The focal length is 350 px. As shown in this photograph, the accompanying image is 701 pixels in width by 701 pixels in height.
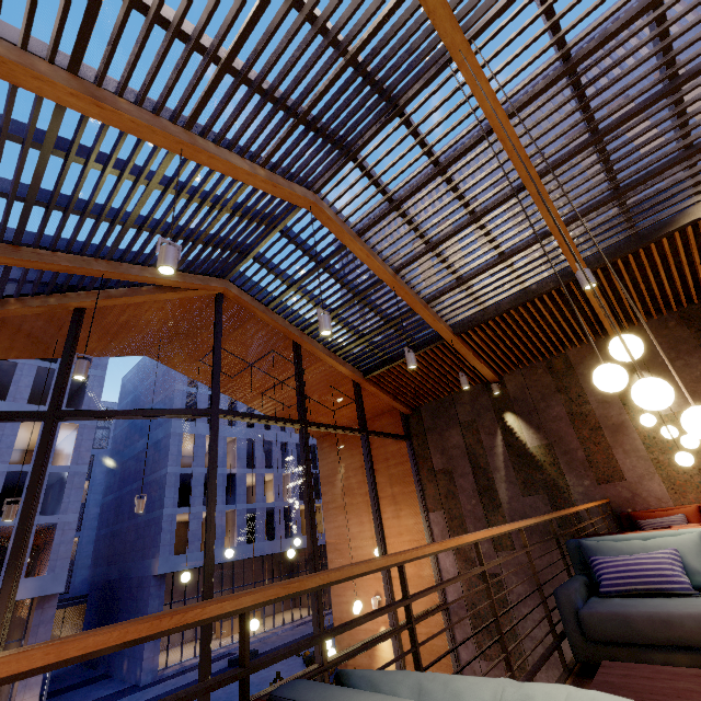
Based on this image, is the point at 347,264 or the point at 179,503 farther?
the point at 179,503

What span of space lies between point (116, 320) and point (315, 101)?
6.00 m

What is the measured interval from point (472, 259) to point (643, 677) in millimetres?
5636

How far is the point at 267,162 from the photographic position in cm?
474

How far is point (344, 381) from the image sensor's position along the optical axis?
9.86 m

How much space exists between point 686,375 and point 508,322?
3.20 metres

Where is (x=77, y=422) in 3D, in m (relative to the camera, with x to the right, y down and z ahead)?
(-19.00, 4.99, 24.38)

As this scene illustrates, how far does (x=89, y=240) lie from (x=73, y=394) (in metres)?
30.4

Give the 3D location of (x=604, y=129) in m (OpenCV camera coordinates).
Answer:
(3.41, -2.97, 4.71)

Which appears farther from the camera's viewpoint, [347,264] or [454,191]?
[347,264]

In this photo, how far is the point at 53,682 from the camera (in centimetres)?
2569

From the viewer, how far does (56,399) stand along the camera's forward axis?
527 centimetres

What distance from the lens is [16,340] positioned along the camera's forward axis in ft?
22.4

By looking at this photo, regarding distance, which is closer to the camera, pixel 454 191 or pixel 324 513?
pixel 454 191

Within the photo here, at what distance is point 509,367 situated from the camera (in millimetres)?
8766

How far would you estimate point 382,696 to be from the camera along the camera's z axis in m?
0.98

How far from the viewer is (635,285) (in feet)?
22.0

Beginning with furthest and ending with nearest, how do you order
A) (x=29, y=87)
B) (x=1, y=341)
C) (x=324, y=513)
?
(x=324, y=513), (x=1, y=341), (x=29, y=87)

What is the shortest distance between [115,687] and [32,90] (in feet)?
110

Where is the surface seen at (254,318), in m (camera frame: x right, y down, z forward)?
(-2.21, -0.75, 8.09)

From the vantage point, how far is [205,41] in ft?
11.1

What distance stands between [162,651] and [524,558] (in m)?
35.2

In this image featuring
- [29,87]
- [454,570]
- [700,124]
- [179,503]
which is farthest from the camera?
[179,503]
